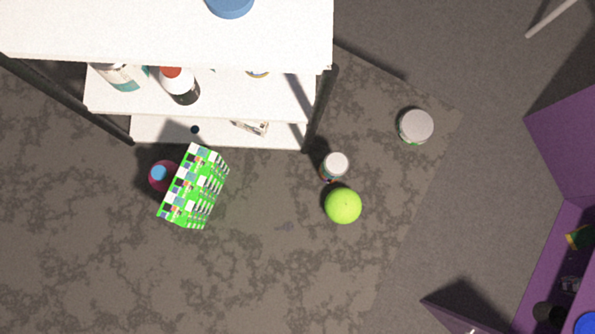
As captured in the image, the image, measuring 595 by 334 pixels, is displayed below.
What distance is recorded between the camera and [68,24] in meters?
0.509

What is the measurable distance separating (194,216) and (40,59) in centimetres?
57.8

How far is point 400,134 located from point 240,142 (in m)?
0.381

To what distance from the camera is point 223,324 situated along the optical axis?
92.6 cm

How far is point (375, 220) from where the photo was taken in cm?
98.1

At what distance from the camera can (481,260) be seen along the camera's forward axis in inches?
63.53

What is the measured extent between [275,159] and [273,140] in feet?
0.152

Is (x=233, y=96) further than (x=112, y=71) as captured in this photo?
Yes

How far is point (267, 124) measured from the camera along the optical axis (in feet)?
3.089

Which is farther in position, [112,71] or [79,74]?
[79,74]

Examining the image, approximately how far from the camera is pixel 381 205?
98.8cm

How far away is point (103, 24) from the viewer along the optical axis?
51.1 centimetres

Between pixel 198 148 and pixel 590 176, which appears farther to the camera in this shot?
pixel 590 176

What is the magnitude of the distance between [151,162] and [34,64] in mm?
372

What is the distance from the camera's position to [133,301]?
3.031ft

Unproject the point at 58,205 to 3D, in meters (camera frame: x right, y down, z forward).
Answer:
(-0.542, 0.088, 0.950)

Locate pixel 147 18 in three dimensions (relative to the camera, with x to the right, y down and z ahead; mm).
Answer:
(-185, -184, 515)
